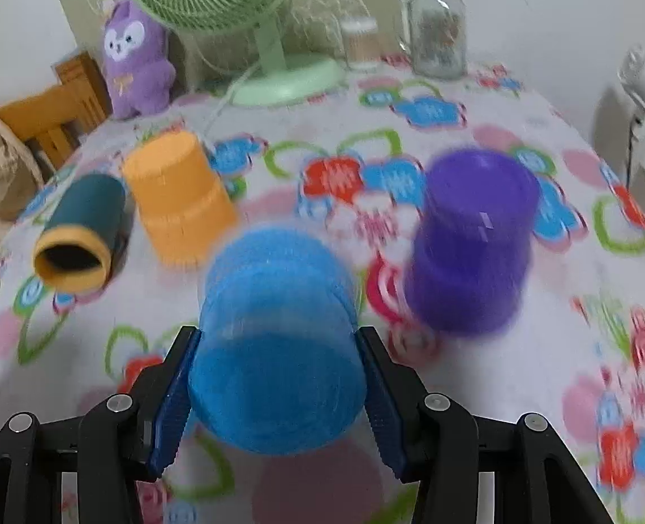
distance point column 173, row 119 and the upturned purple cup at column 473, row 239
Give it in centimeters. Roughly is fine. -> Around 47 cm, point to point.
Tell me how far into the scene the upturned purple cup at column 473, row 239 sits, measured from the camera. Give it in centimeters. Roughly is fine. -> That's 13 cm.
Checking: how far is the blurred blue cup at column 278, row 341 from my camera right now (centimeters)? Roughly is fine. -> Estimated at 9 cm.
